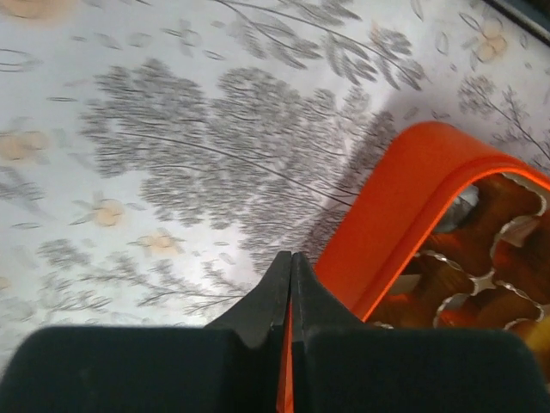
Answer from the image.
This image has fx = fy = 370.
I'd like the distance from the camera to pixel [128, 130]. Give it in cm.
roughly 16.7 cm
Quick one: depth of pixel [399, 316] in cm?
roughly 17.7 cm
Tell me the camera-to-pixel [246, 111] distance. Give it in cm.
roughly 16.5 cm
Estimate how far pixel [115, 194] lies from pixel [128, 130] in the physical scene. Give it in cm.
roughly 3.2 cm
